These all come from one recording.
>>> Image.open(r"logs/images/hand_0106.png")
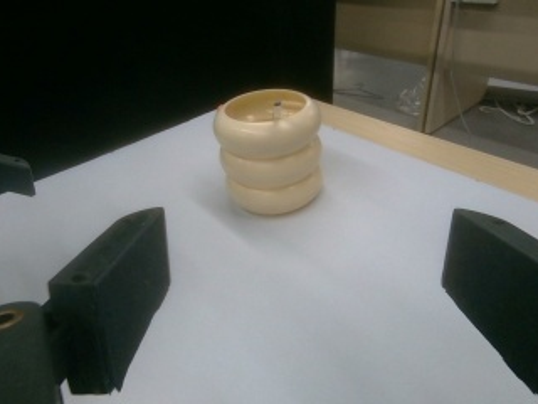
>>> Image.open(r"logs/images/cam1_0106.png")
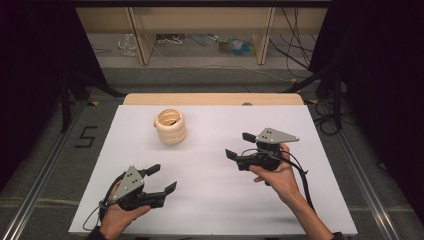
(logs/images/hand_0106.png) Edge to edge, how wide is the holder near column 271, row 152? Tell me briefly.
The holder near column 271, row 152 has a width of 0.095m.
